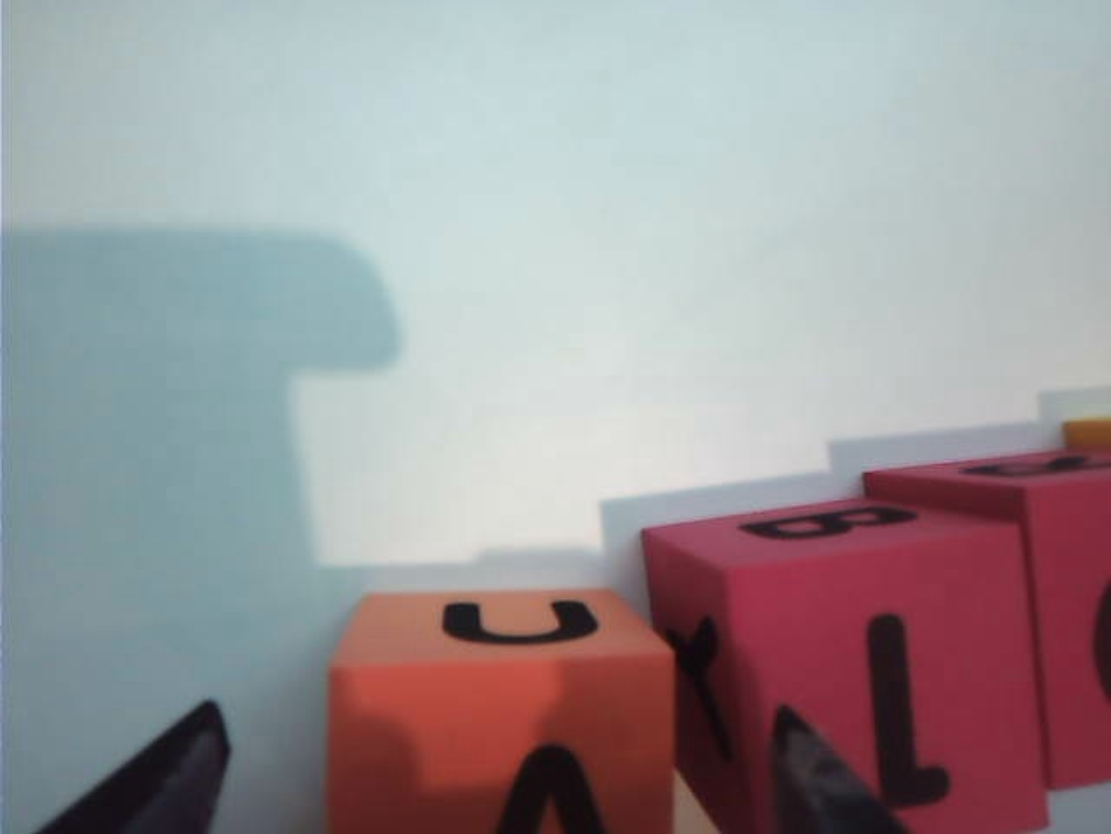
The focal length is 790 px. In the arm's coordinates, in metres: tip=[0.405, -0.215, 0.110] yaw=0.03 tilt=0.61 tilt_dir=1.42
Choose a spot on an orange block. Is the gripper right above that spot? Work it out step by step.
Orange block: at (1082, 433)
Going straight down, the gripper lands at: (489, 697)
Error right in the picture ≈ 0.133 m
Error up in the picture ≈ 0.046 m
Picture right, in the arm's axes = (cos(yaw), sin(yaw)) = (cos(0.03), sin(0.03)) = (1.000, 0.030)
Picture up, in the arm's axes = (-sin(yaw), cos(yaw)) = (-0.030, 1.000)
Move = error right × picture right + error up × picture up = 0.133 × (1.000, 0.030) + 0.046 × (-0.030, 1.000) = (0.132, 0.050) m
New position = tip + move = (0.405, -0.215) + (0.132, 0.050) = (0.537, -0.165) m
Distance to move = √(0.132² + 0.050²) = 0.141 m
Lined up (within 0.02 m)? 0.141 ≥ 0.02, so no
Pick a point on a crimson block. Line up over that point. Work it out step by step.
Crimson block: at (1054, 494)
Going straight down, the gripper lands at: (489, 697)
Error right in the picture ≈ 0.089 m
Error up in the picture ≈ 0.031 m
Picture right, in the arm's axes = (cos(yaw), sin(yaw)) = (cos(0.03), sin(0.03)) = (1.000, 0.030)
Picture up, in the arm's axes = (-sin(yaw), cos(yaw)) = (-0.030, 1.000)
Move = error right × picture right + error up × picture up = 0.089 × (1.000, 0.030) + 0.031 × (-0.030, 1.000) = (0.088, 0.034) m
New position = tip + move = (0.405, -0.215) + (0.088, 0.034) = (0.493, -0.181) m
Distance to move = √(0.088² + 0.034²) = 0.094 m
Lined up before moving (within 0.02 m)? 0.094 ≥ 0.02, so no
